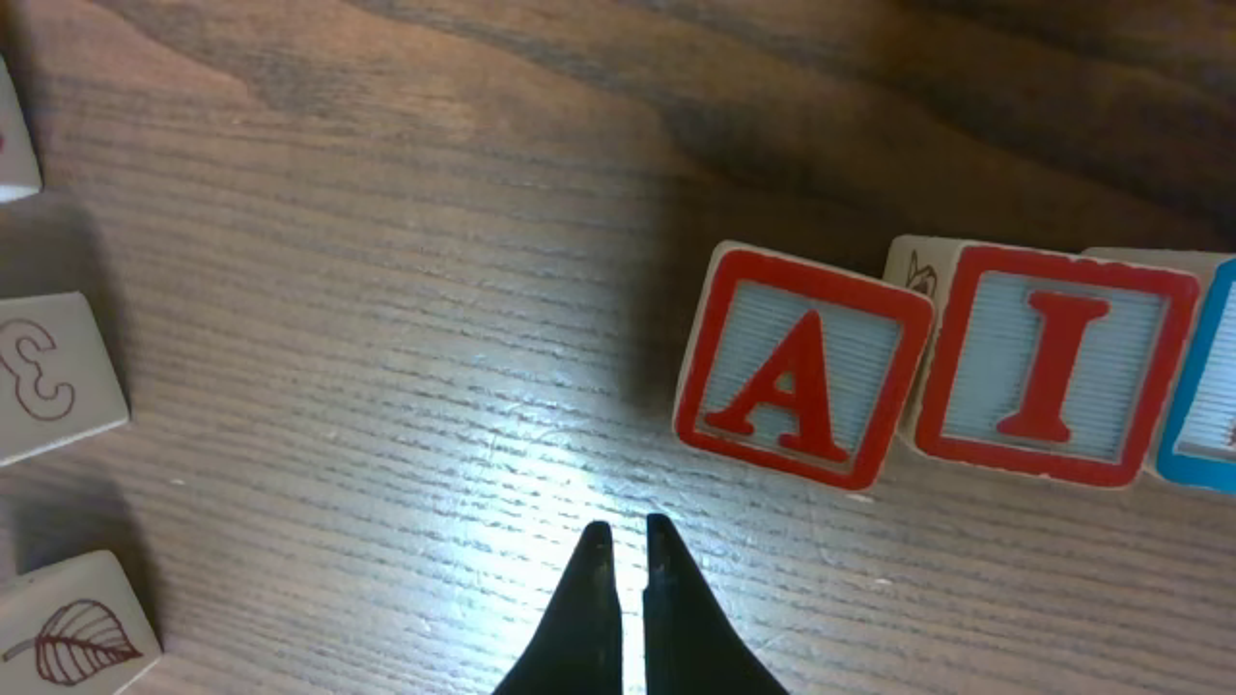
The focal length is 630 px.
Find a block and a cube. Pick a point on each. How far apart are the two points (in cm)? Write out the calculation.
Block: at (808, 334), depth ≈ 8.4 cm
Cube: at (62, 398), depth ≈ 12.4 cm
Offset across the image ≈ 13.7 cm
Depth offset = 12.4 − 8.4 = 4.0 cm
Distance = √(offset across the image² + depth offset²) = √(13.7² + 4.0²) = 14.3 cm
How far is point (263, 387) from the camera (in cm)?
13.1
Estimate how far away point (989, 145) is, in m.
0.104
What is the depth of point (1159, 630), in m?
0.115
